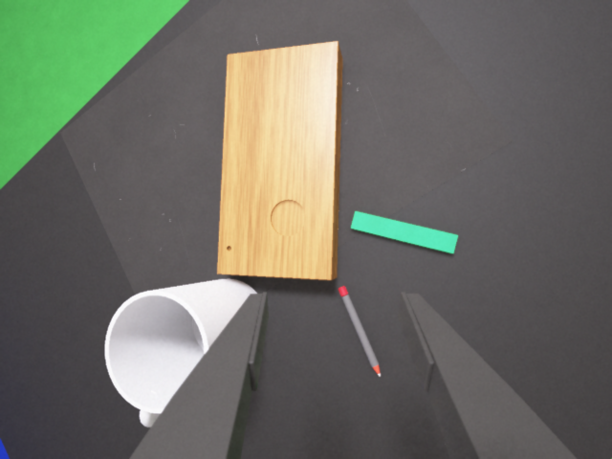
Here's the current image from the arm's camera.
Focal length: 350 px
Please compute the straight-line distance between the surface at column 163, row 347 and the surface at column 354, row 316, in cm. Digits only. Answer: 17.8
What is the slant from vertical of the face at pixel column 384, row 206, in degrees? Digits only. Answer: 90
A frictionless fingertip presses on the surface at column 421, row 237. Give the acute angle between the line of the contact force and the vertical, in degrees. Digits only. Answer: 0
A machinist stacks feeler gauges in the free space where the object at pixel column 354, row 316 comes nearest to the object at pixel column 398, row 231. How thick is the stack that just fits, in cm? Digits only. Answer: 5.5
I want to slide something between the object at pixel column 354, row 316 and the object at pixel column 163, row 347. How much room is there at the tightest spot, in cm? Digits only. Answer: 7.9
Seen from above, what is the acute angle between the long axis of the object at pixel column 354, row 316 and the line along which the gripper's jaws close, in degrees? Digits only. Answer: 66
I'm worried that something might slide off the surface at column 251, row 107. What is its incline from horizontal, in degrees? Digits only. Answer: 0
